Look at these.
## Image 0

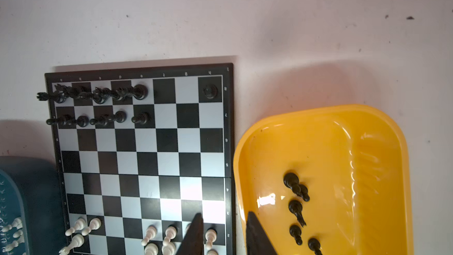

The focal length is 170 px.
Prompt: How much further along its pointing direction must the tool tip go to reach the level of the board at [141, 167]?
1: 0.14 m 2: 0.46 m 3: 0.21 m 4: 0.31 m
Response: 1

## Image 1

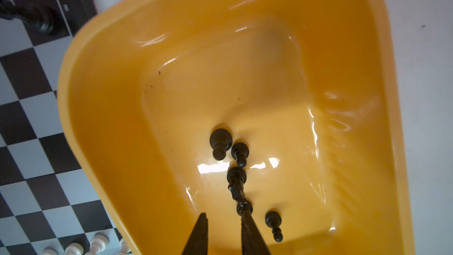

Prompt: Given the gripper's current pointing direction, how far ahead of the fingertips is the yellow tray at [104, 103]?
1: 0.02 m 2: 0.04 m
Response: 2

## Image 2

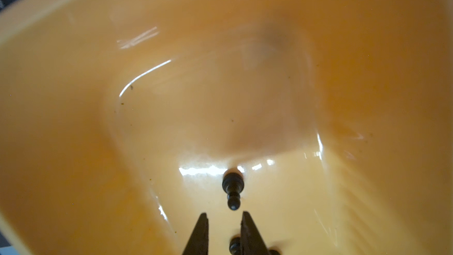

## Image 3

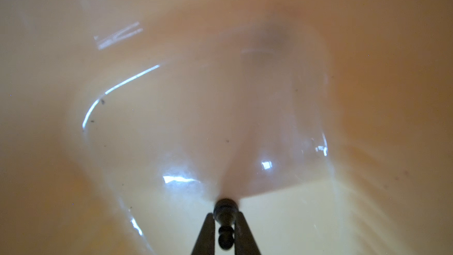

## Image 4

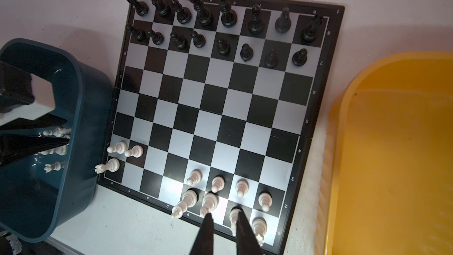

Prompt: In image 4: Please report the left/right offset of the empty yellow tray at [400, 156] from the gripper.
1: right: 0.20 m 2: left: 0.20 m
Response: 1

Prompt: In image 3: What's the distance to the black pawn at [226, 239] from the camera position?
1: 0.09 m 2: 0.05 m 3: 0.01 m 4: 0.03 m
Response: 1

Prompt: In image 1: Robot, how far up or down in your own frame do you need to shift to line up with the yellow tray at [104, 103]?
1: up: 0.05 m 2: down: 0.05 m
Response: 1

